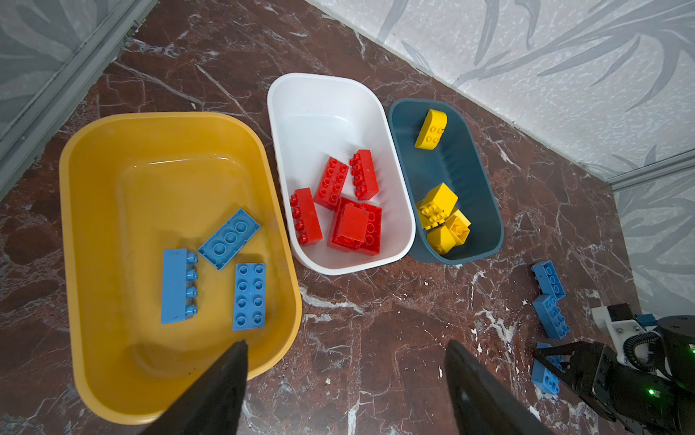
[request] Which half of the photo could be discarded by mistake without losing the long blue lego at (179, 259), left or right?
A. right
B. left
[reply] A
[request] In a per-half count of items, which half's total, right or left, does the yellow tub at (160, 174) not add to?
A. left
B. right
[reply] B
